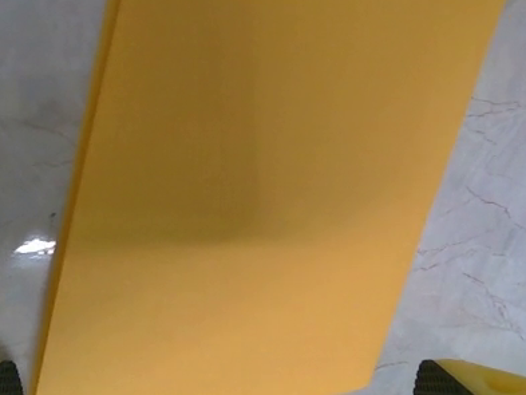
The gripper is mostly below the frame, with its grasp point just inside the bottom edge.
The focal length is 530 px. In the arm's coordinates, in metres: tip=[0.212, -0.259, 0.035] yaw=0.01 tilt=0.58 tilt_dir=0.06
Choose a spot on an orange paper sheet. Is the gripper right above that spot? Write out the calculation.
Orange paper sheet: at (304, 11)
Where the gripper would land: (163, 326)
Offset right in the image ≈ 0.032 m
Offset up in the image ≈ 0.060 m
Image right, in the arm's axes = (cos(yaw), sin(yaw)) = (cos(0.01), sin(0.01)) = (1.000, 0.010)
Image up, in the arm's axes = (-sin(yaw), cos(yaw)) = (-0.010, 1.000)
Move = offset right · image right + offset up · image up = 0.032 · (1.000, 0.010) + 0.060 · (-0.010, 1.000) = (0.031, 0.060) m
Target = tip + move = (0.212, -0.259) + (0.031, 0.060) = (0.243, -0.199) m
Length of the move = √(0.031² + 0.060²) = 0.068 m
Lined up (within 0.02 m)? 0.068 ≥ 0.02, so no
